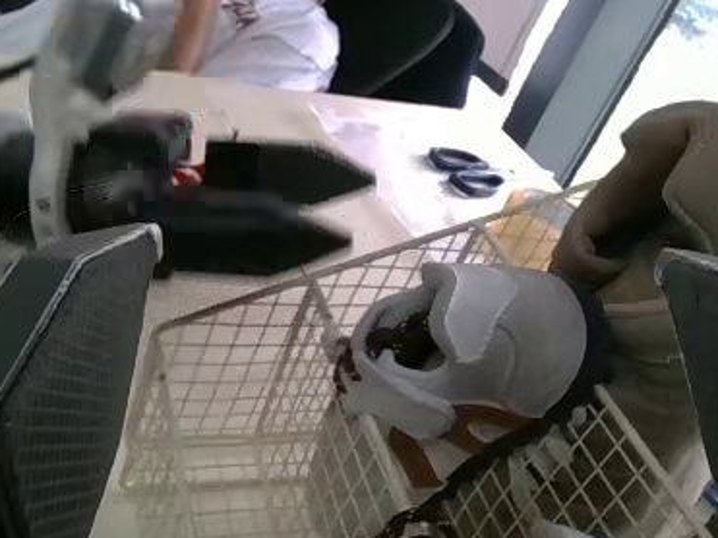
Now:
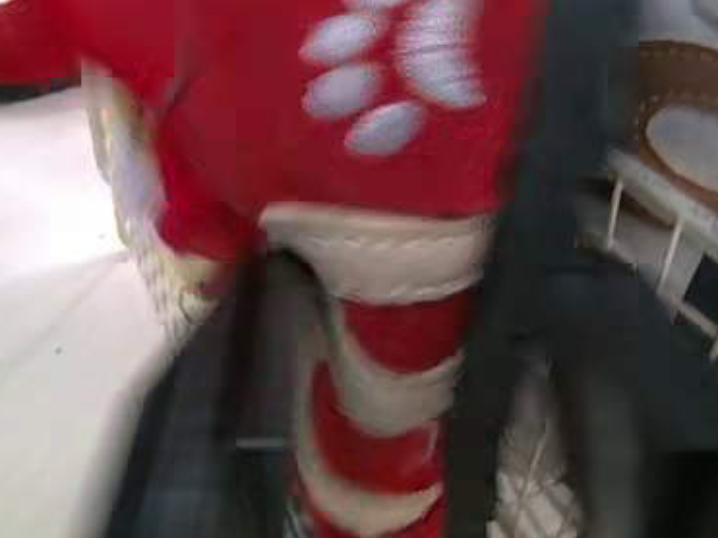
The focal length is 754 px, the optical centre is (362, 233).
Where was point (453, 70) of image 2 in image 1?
out of view
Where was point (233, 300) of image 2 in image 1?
on the gripper
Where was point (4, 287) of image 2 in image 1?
hidden
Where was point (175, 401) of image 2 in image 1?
on the gripper
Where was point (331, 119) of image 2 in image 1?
out of view
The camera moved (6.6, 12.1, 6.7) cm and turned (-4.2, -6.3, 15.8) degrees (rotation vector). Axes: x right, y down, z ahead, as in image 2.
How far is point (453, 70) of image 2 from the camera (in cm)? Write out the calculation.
Match in image 1: out of view, so can't triangulate
Estimated depth ≈ 7.3 cm
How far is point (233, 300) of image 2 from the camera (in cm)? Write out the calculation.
Match in image 1: it moves with the camera, so can't triangulate
Estimated depth ≈ 8.3 cm
